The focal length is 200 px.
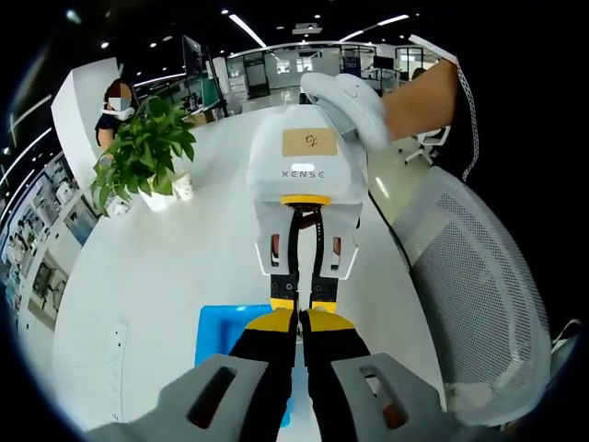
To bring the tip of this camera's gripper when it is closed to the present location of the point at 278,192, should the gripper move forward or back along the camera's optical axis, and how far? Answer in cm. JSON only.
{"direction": "back", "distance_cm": 2.5}

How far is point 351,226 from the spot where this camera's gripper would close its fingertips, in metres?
0.073

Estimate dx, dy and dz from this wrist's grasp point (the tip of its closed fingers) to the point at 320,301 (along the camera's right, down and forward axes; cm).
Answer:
(1.5, 0.8, 3.6)

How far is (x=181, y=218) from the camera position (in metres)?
0.475

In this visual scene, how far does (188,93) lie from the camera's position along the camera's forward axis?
424.3cm

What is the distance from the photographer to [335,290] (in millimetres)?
151

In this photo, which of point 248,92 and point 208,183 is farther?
point 248,92

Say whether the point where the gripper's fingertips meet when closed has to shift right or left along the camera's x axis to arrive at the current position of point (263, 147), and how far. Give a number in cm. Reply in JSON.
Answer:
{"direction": "left", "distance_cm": 2.0}

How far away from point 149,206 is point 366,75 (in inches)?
214.01

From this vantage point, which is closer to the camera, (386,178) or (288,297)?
(288,297)

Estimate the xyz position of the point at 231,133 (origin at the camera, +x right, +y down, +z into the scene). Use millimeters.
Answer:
(-388, -516, 999)

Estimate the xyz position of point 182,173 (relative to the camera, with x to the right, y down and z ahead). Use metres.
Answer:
(-0.349, -0.146, 0.500)

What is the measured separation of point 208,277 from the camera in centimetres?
33.3

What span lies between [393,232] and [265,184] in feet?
1.158

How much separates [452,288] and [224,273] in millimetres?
404

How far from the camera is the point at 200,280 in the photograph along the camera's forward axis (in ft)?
1.084

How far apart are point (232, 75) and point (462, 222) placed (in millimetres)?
6459

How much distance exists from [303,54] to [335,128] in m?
6.159

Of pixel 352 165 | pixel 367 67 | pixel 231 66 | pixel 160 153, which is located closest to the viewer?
pixel 352 165

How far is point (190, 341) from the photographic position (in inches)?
9.55

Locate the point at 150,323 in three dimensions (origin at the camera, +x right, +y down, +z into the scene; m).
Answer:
(-0.290, 0.200, 0.259)

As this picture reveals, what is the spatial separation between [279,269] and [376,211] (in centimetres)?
32.1

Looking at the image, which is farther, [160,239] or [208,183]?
[208,183]

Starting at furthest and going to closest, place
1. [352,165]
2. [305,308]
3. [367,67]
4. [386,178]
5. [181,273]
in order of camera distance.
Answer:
[367,67]
[386,178]
[181,273]
[305,308]
[352,165]

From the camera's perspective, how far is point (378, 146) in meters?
0.088

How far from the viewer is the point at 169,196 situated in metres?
0.528

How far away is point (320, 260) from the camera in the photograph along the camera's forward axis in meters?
0.153
